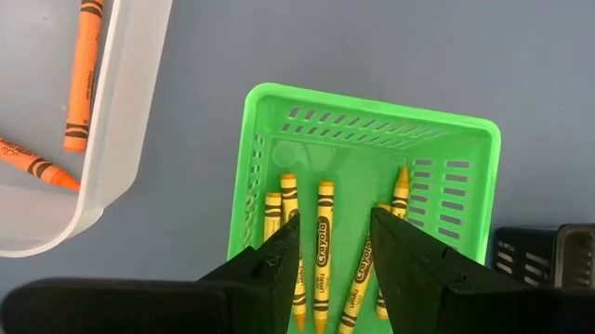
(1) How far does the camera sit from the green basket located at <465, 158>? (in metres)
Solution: 0.147 m
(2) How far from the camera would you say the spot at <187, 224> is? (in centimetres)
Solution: 17.0 cm
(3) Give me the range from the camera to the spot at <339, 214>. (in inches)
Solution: 7.3 in
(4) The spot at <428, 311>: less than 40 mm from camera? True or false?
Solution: false
